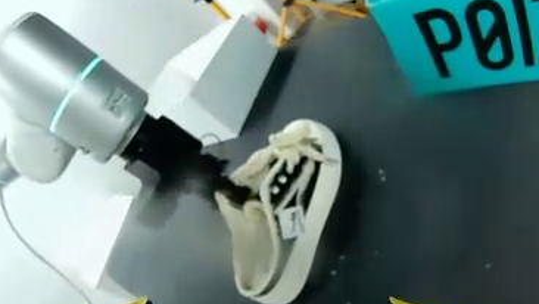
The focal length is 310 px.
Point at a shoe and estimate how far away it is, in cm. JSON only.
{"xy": [290, 177], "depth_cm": 36.6}
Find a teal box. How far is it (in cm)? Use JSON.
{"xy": [491, 12], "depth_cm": 22.4}
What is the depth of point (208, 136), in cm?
67.6
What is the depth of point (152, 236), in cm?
67.9
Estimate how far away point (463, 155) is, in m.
0.303
